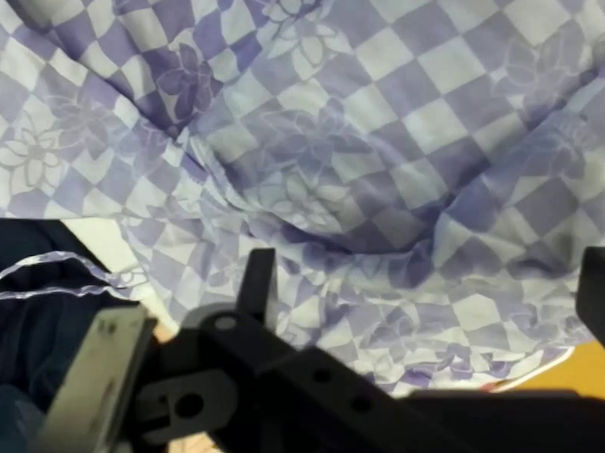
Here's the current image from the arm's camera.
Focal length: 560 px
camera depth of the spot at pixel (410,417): 77 millimeters
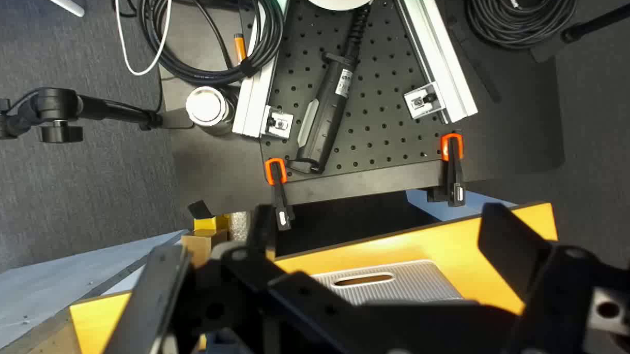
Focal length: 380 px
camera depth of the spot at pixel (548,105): 574 millimeters
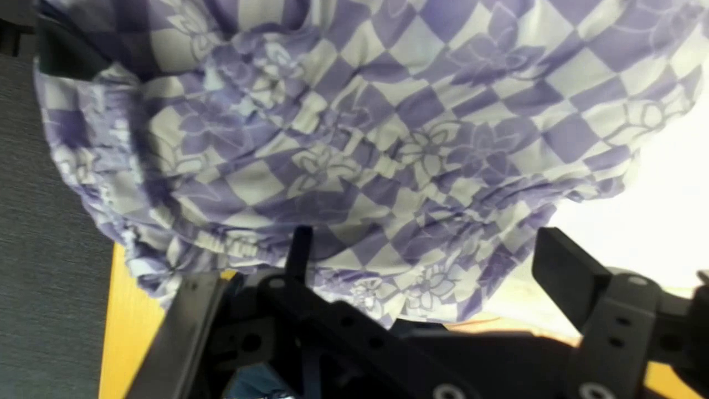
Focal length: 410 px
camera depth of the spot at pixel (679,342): 112 millimeters
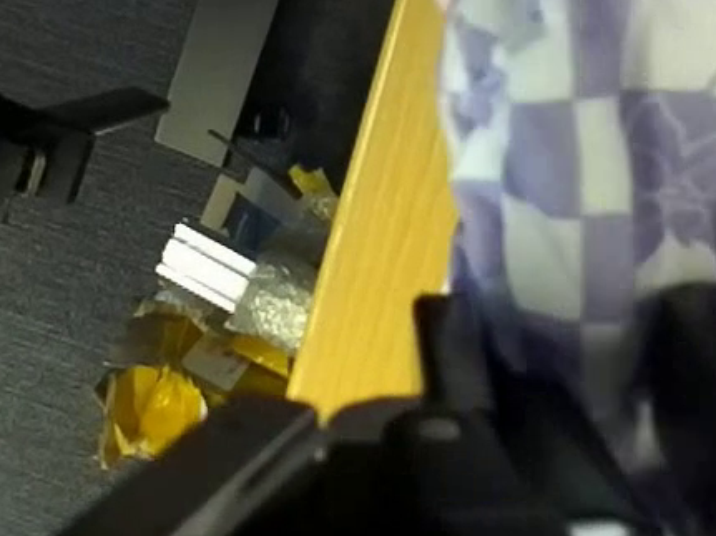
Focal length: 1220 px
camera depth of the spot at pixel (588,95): 146 millimeters
